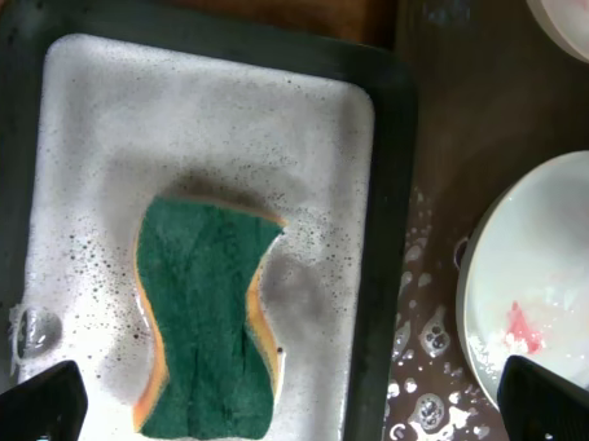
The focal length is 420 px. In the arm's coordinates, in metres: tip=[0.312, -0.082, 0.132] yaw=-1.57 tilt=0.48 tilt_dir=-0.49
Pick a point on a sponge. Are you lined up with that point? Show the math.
Sponge: pixel (203, 317)
Where the gripper would land: (237, 295)
Gap right in the picture ≈ -0.016 m
Gap up in the picture ≈ -0.010 m
Picture right, in the arm's axes = (cos(yaw), sin(yaw)) = (cos(-1.57), sin(-1.57)) = (0.001, -1.000)
Picture up, in the arm's axes = (-sin(yaw), cos(yaw)) = (1.000, 0.001)
Move = gap right · picture right + gap up · picture up = -0.016 · (0.001, -1.000) + (-0.010) · (1.000, 0.001) = (-0.010, 0.016) m
Target = tip + move = (0.312, -0.082) + (-0.010, 0.016) = (0.302, -0.066) m
Distance to move = √((-0.010)² + 0.016²) = 0.019 m
Lined up (within 0.02 m)? 0.019 < 0.02, so yes
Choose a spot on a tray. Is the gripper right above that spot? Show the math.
Tray: pixel (9, 194)
Where the gripper would land: (237, 295)
Gap right in the picture ≈ -0.105 m
Gap up in the picture ≈ 0.046 m
Picture right, in the arm's axes = (cos(yaw), sin(yaw)) = (cos(-1.57), sin(-1.57)) = (0.001, -1.000)
Picture up, in the arm's axes = (-sin(yaw), cos(yaw)) = (1.000, 0.001)
Move = gap right · picture right + gap up · picture up = -0.105 · (0.001, -1.000) + 0.046 · (1.000, 0.001) = (0.046, 0.105) m
Target = tip + move = (0.312, -0.082) + (0.046, 0.105) = (0.358, 0.023) m
Distance to move = √(0.046² + 0.105²) = 0.115 m
Lined up (within 0.02 m)? 0.115 ≥ 0.02, so no
